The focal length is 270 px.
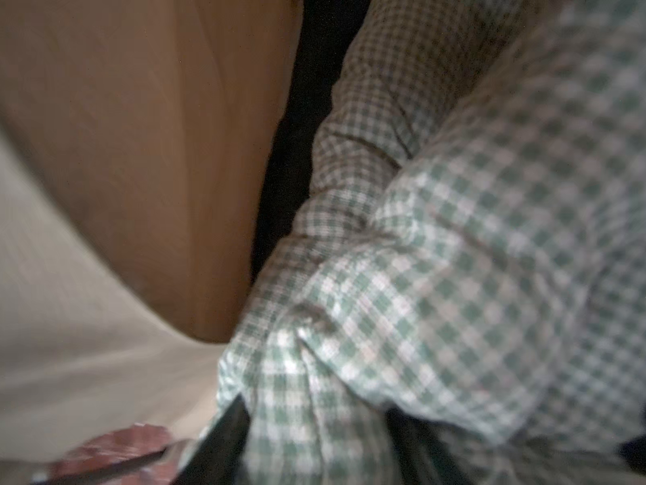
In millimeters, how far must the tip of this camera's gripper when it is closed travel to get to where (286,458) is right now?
35

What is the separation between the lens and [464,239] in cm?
7.0

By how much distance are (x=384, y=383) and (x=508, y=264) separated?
0.137 feet

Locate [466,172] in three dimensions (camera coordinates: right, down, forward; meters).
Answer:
(0.038, -0.017, 0.072)

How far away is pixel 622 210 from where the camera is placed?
71 mm

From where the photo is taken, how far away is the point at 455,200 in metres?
0.07

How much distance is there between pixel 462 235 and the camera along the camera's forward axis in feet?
0.23

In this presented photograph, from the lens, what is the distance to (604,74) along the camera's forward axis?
70 mm

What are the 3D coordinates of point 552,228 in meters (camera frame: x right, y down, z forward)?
(0.057, -0.003, 0.068)

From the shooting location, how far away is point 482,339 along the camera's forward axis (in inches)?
2.71

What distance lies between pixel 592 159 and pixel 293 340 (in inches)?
3.43

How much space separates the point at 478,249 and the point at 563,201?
2.3cm

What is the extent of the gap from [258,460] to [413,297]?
0.169 ft

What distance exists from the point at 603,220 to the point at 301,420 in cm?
9.0

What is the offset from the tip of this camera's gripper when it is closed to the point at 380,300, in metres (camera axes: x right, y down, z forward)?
(0.016, -0.037, -0.022)

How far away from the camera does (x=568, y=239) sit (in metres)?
0.07

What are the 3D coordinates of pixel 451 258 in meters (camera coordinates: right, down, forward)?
(0.033, 0.004, 0.070)

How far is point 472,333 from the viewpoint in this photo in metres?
0.07

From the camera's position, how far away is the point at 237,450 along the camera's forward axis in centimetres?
6.6

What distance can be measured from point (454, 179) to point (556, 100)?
0.03 metres
